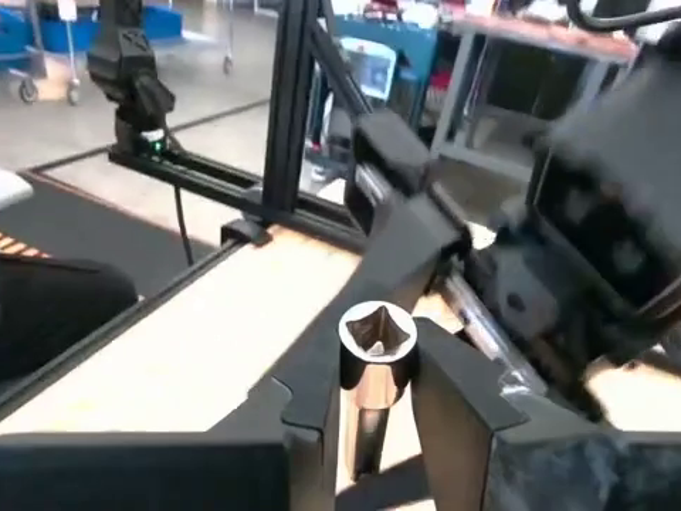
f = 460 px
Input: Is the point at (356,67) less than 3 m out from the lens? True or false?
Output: True
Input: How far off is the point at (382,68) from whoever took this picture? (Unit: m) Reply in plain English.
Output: That's 2.12 m.
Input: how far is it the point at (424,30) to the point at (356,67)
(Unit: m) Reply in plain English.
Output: Roughly 0.34 m.
